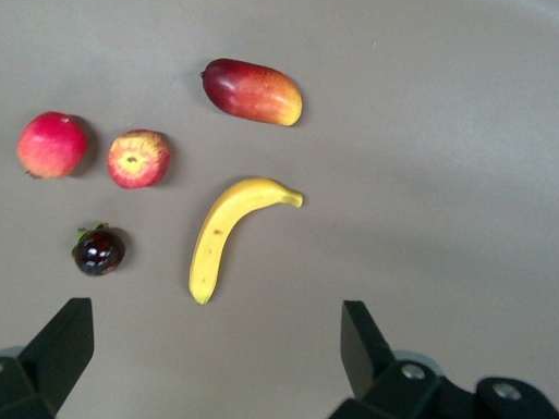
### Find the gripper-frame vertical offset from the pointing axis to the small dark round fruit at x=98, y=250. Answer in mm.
down by 77 millimetres

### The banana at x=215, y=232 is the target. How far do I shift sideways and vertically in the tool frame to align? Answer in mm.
left by 24 millimetres, down by 53 millimetres

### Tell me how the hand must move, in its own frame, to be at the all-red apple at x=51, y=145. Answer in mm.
left by 209 millimetres, up by 54 millimetres, forward by 322 millimetres

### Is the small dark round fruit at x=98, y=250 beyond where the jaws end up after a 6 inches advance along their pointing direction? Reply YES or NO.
YES

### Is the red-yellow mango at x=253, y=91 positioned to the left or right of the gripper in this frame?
right

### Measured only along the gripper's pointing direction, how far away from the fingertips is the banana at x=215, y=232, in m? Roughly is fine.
0.34 metres

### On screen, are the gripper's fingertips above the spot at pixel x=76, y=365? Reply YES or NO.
YES

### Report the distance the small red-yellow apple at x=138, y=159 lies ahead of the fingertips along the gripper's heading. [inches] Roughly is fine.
13 inches

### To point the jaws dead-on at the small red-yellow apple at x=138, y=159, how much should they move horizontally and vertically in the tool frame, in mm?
left by 109 millimetres, up by 38 millimetres

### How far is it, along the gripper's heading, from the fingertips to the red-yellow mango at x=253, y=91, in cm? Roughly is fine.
32 centimetres

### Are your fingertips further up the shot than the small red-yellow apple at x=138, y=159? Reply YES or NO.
NO

